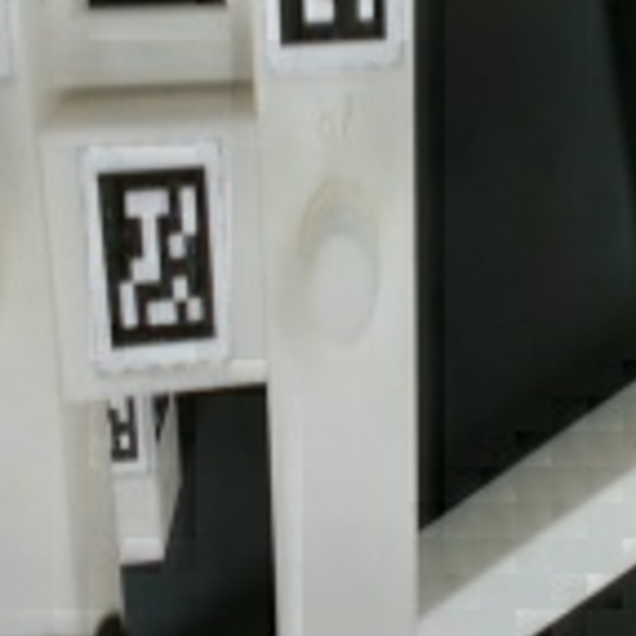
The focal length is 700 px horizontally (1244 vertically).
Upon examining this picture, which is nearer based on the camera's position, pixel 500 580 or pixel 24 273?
pixel 24 273

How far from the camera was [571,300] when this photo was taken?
0.247 m

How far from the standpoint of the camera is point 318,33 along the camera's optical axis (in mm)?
133

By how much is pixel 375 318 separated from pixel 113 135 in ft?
0.177

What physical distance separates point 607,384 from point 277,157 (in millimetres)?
167

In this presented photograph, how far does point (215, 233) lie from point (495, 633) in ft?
0.469

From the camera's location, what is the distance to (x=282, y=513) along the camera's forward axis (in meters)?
0.149

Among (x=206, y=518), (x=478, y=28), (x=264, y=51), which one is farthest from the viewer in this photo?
(x=206, y=518)

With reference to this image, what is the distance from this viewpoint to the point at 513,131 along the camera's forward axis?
0.236 metres

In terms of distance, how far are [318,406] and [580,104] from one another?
0.451ft

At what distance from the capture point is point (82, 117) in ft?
0.456

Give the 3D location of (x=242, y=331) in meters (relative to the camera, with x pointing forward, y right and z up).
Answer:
(0.145, -0.015, -0.002)

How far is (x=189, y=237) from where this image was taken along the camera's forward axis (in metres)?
0.141

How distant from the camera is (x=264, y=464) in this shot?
25.7 centimetres

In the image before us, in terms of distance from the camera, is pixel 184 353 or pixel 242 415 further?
pixel 242 415

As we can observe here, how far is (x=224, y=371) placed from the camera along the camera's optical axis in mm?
146

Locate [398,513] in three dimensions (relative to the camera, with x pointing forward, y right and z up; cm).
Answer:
(14.8, 1.7, -2.3)

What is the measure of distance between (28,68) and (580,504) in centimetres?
18.1

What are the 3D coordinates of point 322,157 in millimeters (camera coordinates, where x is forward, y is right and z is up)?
(137, 1, 18)

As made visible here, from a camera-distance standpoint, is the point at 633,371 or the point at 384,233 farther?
the point at 633,371

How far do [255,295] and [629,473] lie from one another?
0.483ft

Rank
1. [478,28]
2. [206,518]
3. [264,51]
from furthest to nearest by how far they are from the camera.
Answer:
[206,518]
[478,28]
[264,51]

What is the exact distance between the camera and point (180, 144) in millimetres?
138
